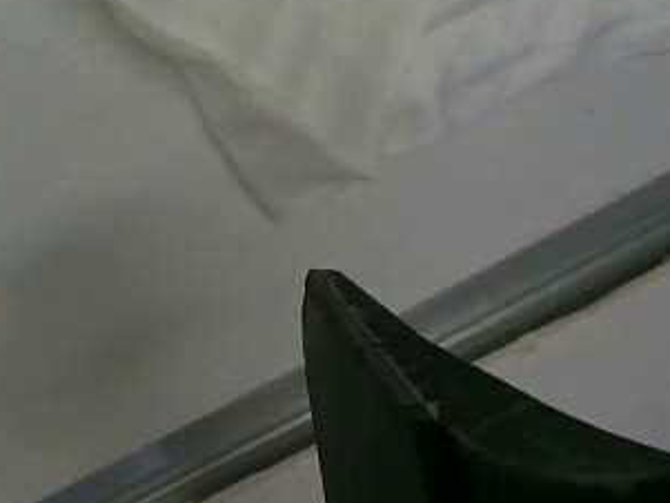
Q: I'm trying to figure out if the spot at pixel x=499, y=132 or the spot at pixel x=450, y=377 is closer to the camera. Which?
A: the spot at pixel x=450, y=377
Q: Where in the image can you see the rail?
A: x=542, y=270
